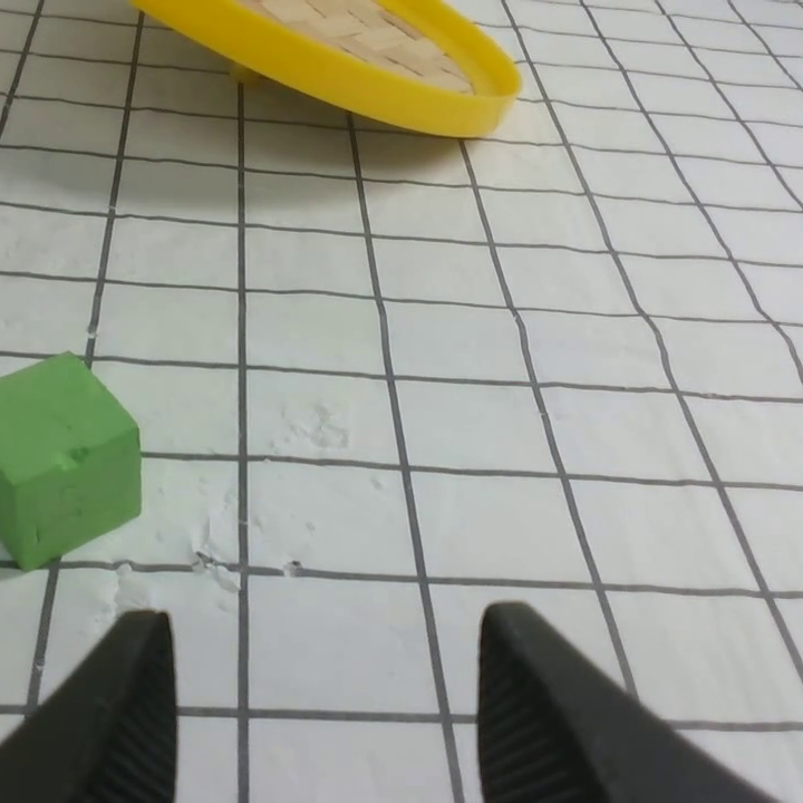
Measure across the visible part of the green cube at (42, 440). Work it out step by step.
Actual size ≈ 4.7 cm
Edge pixels: (7, 375), (95, 538)
Size in pixels = √((95 − 7)² + (538 − 375)²) = 185 px
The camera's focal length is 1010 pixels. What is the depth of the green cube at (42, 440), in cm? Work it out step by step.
Distance from the camera = focal length × actual size / size in pixels = 1010 × 4.7 / 185 = 25.7 cm
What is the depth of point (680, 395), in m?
0.33
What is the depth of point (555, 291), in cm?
36.0
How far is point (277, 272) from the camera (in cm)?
35.2
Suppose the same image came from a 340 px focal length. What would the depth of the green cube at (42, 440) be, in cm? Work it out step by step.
Distance from the camera = focal length × actual size / size in pixels = 340 × 4.7 / 185 = 8.6 cm
